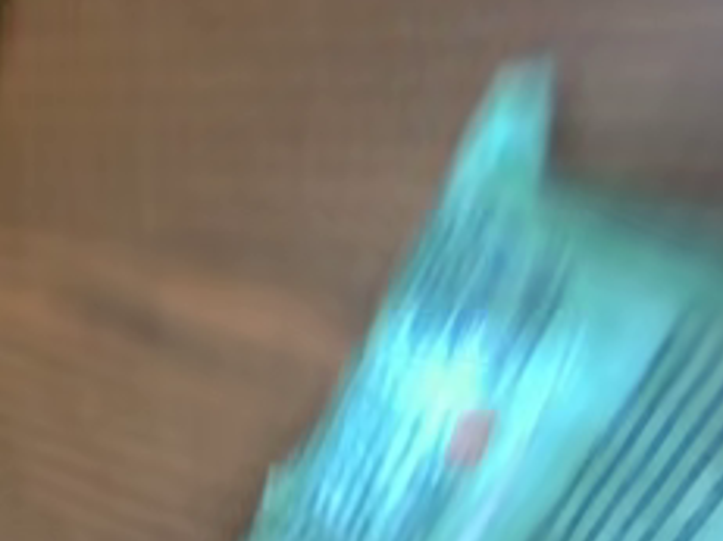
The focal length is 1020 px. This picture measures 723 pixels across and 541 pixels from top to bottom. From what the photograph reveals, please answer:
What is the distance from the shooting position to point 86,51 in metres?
0.200

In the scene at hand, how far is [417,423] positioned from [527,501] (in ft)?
0.062

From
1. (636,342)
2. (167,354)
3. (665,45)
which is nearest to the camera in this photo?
(636,342)

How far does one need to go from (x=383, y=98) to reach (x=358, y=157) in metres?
0.011

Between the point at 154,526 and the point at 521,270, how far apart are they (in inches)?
3.69

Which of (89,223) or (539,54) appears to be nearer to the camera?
(539,54)

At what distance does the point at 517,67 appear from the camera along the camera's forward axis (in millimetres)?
176

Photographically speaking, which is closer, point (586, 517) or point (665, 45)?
point (586, 517)

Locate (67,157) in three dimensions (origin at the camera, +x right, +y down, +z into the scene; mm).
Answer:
(-59, -23, 201)

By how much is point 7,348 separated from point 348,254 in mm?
77

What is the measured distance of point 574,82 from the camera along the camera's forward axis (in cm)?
17.3

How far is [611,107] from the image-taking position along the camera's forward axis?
171 mm

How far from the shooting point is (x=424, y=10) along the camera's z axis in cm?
18.0

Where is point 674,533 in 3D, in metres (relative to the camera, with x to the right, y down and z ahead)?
(0.040, 0.034, 0.138)

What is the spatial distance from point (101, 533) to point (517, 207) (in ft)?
0.356

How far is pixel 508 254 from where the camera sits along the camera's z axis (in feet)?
0.476

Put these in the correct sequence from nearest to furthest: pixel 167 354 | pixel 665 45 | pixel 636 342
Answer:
pixel 636 342, pixel 665 45, pixel 167 354

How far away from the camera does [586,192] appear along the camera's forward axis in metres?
0.172

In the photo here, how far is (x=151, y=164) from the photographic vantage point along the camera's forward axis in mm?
195

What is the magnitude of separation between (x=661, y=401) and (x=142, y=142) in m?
0.108

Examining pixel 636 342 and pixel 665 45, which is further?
pixel 665 45

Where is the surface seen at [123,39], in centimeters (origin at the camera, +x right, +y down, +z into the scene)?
(-4.7, -4.5, 19.7)

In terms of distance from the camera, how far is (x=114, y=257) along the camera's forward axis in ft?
0.647
